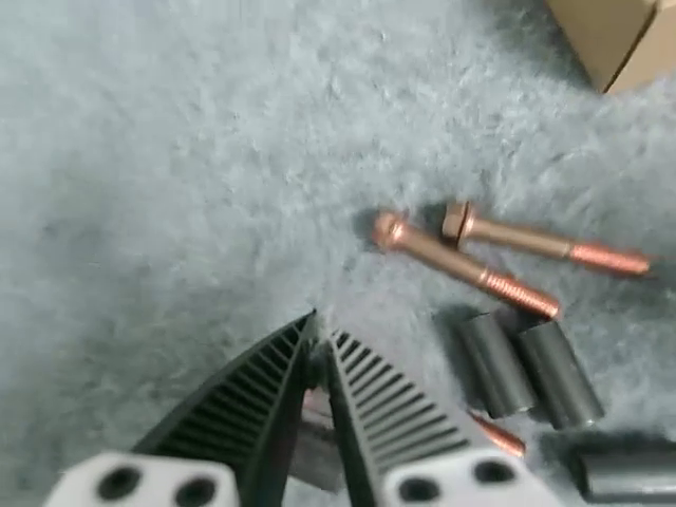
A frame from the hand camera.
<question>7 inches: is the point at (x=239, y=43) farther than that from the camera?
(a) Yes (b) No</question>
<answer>(a)</answer>
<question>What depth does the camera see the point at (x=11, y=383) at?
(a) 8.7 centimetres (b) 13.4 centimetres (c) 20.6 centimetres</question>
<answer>(c)</answer>
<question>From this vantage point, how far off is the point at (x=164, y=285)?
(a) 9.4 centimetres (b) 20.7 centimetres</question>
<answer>(b)</answer>
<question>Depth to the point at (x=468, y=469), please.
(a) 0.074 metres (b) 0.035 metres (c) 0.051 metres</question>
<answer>(a)</answer>
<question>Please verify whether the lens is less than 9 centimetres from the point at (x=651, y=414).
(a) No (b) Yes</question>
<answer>(a)</answer>
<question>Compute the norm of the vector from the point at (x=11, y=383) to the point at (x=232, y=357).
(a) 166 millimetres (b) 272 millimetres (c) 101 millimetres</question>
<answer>(c)</answer>
